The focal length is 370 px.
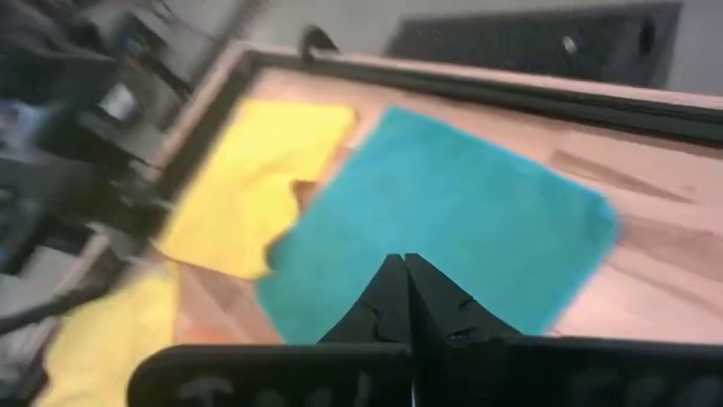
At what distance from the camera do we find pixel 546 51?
0.70 metres

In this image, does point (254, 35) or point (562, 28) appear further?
point (254, 35)

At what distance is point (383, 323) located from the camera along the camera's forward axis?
0.07m

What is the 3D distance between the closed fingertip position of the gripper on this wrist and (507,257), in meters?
0.23

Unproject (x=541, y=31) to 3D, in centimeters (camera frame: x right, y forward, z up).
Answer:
(35.8, 72.9, 34.8)

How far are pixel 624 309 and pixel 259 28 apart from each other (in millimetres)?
2849

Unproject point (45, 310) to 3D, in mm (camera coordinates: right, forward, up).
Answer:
(-508, 579, -169)

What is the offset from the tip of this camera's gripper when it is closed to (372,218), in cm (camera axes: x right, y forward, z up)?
(-0.1, 29.5, 0.3)

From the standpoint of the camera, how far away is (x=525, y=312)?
285mm

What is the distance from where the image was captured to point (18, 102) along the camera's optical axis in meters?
0.33

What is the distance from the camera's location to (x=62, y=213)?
0.55 metres

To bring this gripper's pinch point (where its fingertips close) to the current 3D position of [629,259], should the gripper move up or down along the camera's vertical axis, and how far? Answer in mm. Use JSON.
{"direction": "down", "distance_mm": 22}

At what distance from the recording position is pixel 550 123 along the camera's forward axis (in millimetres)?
345

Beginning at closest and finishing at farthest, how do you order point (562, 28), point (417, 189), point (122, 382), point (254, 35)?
point (122, 382)
point (417, 189)
point (562, 28)
point (254, 35)

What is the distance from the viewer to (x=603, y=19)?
0.67 m

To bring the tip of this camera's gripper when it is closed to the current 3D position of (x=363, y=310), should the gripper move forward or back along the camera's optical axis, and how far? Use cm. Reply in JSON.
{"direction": "back", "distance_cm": 4.0}

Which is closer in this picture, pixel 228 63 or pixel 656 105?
pixel 656 105

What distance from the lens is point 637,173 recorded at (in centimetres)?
28.9

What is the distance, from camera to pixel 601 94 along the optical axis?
31.5 cm

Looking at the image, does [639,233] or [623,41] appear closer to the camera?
[639,233]

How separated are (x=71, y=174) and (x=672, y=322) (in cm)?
71.4

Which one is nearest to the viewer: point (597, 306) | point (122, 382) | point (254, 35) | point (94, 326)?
point (122, 382)

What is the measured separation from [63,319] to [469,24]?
1.02 m

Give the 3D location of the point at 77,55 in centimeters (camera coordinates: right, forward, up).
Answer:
(-25.3, 32.1, 13.2)

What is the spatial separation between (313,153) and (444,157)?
0.19 metres

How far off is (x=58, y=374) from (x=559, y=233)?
761mm

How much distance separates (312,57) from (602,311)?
513 mm
